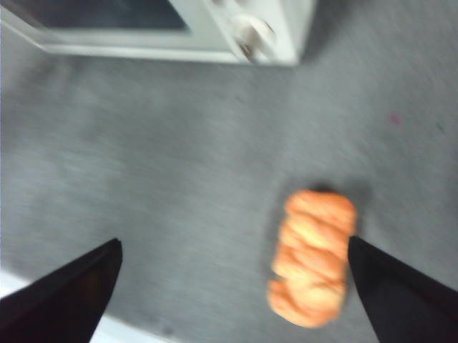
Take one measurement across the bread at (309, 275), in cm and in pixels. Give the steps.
Actual span ≈ 10.8 cm
Opposite edges: (300, 325), (326, 192)
Apparent span = √((326 − 300)² + (325 − 192)²) = 136 px
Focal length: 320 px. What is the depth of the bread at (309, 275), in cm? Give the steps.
Depth = focal length × actual span ÷ apparent span = 320 × 10.8 ÷ 136 = 25.4 cm
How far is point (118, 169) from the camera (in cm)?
38.3
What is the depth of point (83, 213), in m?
0.383
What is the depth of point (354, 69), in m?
0.319
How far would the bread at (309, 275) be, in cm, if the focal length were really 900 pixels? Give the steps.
Depth = focal length × actual span ÷ apparent span = 900 × 10.8 ÷ 136 = 71.5 cm
